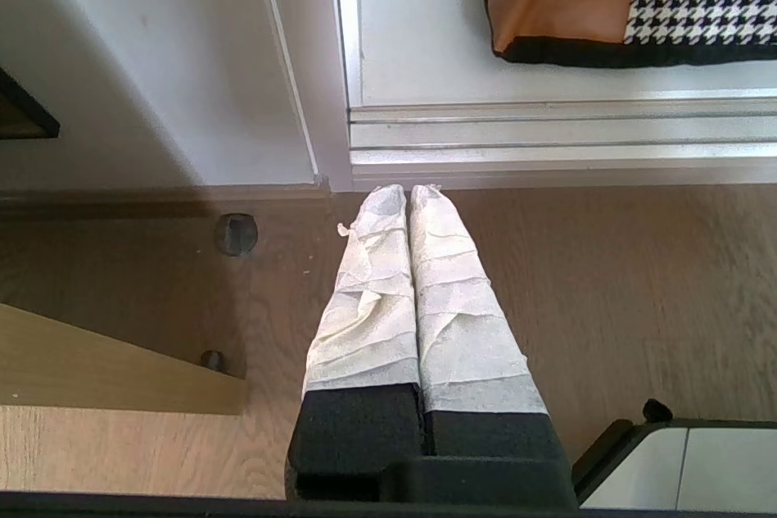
**If this photo were printed mirror-reversed across a two-page spread, which page would the round floor stop be on, right or left?**
right

**To slide the round floor stop to the horizontal centre of the photo, which way should it move, left or right?**
right

